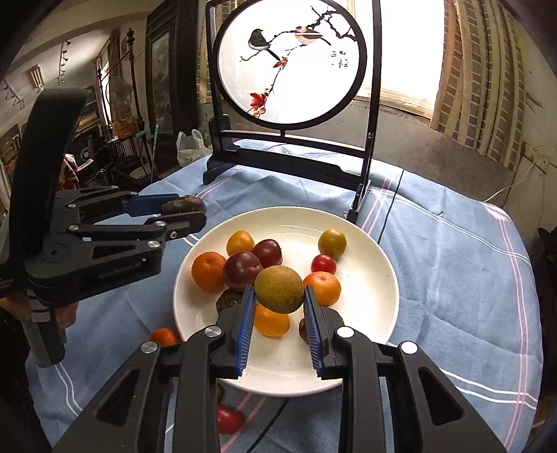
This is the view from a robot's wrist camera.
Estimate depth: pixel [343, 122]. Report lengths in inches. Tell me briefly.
Looking through the camera, pixel [343, 122] is about 36.2 inches away.
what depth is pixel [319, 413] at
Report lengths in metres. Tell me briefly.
Pixel [319, 413] lies at roughly 0.144 metres from the camera.
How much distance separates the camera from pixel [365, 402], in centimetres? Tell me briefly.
The camera is separated from pixel [365, 402] by 4.1 centimetres.
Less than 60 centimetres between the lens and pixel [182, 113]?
nope
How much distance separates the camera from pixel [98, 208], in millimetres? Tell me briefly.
Pixel [98, 208] sits 126 millimetres from the camera.
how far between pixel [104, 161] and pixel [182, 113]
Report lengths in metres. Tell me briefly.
The segment joining pixel [104, 161] and pixel [182, 113] has a length of 2.753 metres.
